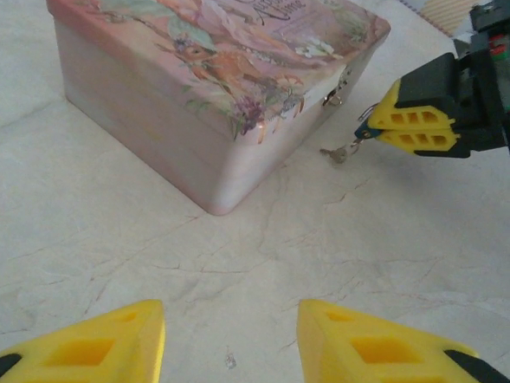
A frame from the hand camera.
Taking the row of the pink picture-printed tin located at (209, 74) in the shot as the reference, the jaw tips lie below it.
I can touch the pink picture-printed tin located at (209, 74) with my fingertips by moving 1.1cm to the left, 4.6cm up and 13.6cm forward.
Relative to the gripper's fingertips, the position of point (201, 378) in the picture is lower.
